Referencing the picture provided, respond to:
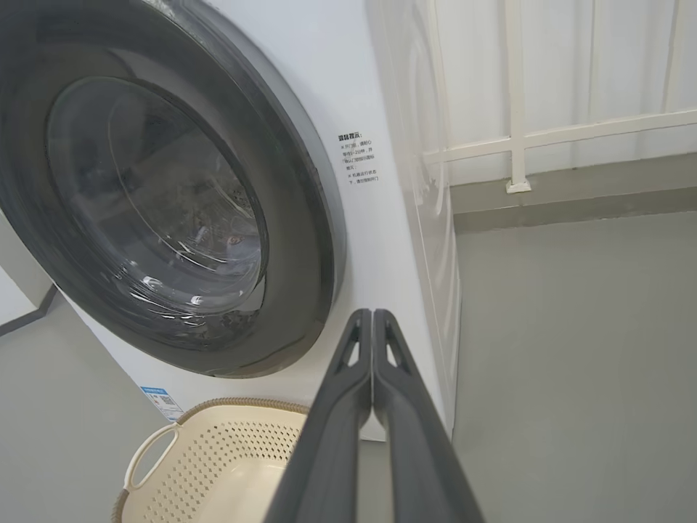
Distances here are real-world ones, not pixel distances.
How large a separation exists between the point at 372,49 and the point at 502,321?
1.975 ft

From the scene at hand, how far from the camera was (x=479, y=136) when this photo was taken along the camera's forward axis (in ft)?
3.311

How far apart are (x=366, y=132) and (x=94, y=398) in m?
0.947

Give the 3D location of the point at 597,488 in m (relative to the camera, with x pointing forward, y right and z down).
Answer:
(0.415, 0.306, 0.280)

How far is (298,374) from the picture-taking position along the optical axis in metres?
0.490

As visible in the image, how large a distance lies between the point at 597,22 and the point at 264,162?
962 millimetres

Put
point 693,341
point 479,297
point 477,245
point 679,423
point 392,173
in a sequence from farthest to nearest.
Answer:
point 477,245 → point 479,297 → point 693,341 → point 679,423 → point 392,173

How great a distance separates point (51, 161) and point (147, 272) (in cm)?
17.6

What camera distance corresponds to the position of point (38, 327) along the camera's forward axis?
4.167 feet

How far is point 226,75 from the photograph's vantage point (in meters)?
0.268

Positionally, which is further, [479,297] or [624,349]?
[479,297]

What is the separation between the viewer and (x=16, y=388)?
970 mm

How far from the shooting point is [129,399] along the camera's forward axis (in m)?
0.827

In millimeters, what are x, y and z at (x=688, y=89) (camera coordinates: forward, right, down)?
(817, 848, -429)

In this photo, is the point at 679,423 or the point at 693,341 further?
the point at 693,341

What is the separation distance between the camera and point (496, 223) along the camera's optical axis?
1009 mm

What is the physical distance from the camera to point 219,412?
553 mm

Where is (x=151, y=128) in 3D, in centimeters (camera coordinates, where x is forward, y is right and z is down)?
(42.0, -23.0, -15.5)

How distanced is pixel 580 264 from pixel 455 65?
60.5 cm

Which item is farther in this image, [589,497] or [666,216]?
[666,216]

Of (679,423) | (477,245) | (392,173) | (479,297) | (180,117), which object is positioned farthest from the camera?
(477,245)

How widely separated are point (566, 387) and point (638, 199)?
0.650 m

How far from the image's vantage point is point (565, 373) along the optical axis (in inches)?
22.54
